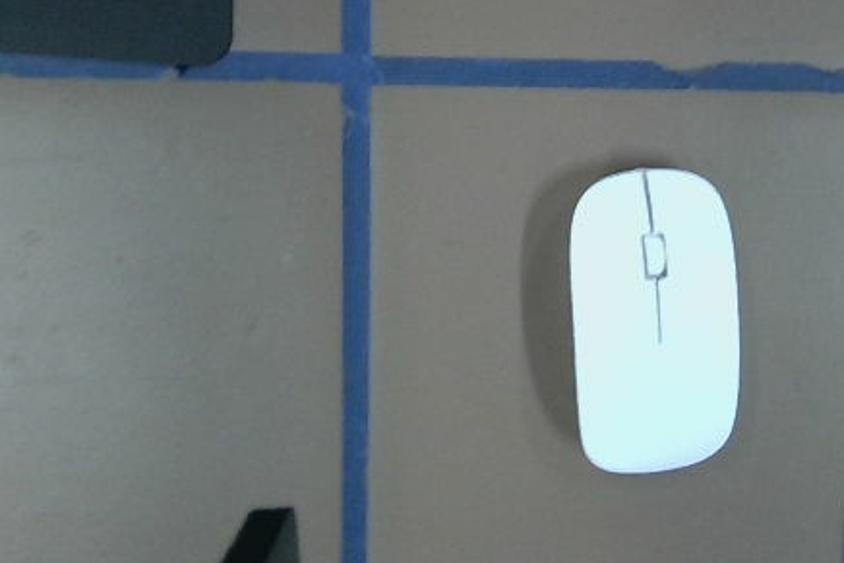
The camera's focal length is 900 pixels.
Length of the mouse at <653, 254>? Round it.
4 inches or so.
How much jaw opening does the mouse at <653, 254> require? Round it.
Around 2 inches across.
